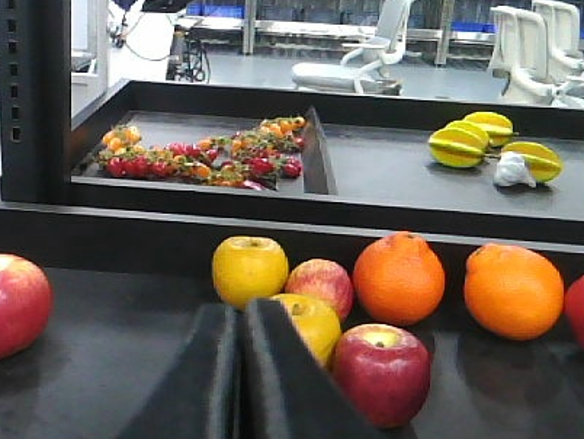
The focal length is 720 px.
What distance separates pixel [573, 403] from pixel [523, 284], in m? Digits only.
0.117
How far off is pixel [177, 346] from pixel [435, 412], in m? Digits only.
0.237
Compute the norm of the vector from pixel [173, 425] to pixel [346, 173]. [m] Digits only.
1.184
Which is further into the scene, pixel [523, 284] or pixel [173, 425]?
pixel [523, 284]
